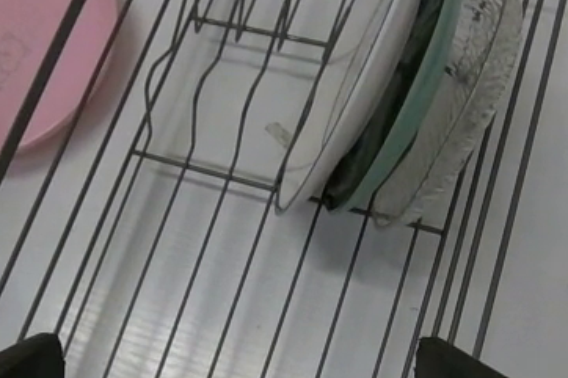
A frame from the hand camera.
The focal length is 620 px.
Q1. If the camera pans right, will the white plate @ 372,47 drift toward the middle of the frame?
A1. yes

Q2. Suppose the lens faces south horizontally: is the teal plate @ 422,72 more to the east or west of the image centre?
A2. west

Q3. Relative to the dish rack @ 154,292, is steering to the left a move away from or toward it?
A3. toward

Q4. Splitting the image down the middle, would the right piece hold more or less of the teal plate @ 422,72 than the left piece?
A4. more

